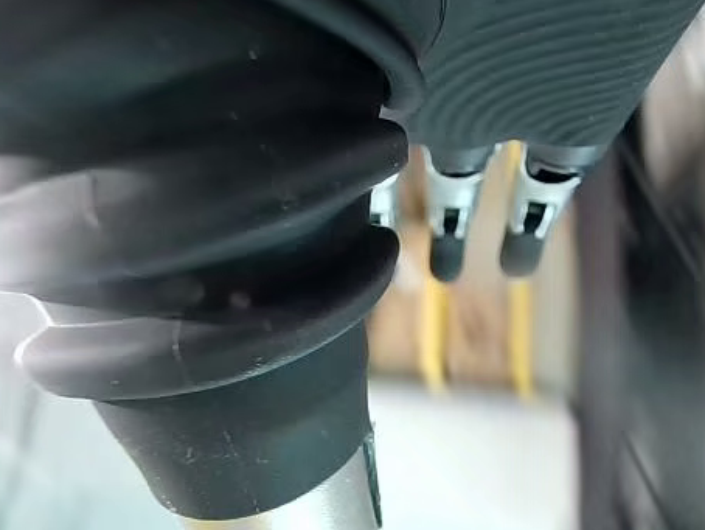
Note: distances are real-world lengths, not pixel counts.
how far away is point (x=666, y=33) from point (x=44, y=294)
about 96 millimetres
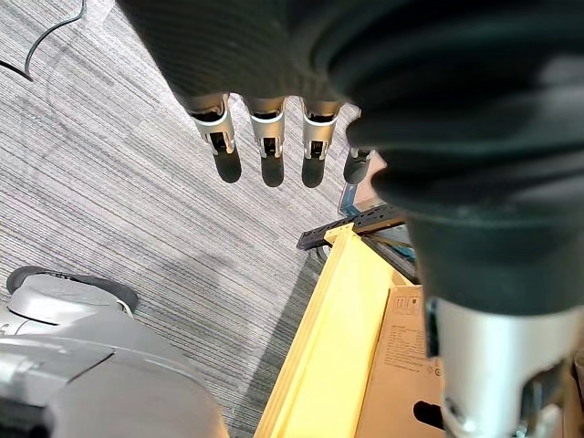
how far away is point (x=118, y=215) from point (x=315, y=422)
about 521 millimetres
